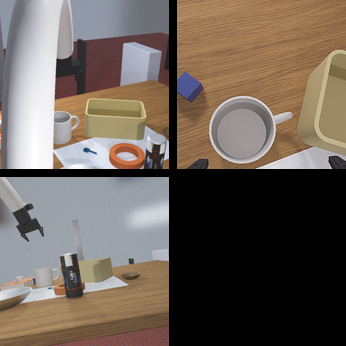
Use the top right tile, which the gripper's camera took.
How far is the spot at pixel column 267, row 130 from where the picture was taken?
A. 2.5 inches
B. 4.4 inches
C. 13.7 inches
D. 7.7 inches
C
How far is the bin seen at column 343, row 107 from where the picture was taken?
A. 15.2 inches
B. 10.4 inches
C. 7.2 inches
A
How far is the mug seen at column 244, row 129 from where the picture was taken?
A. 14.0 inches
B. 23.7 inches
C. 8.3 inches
A
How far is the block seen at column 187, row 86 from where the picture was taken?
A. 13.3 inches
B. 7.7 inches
A
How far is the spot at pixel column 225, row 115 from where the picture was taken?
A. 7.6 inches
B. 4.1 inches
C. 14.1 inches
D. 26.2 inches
C
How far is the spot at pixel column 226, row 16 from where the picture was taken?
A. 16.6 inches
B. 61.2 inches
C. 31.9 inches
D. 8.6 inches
A
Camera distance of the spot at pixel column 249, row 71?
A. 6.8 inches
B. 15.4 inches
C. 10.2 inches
B
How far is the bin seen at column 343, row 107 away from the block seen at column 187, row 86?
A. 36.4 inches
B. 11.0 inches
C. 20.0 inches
B
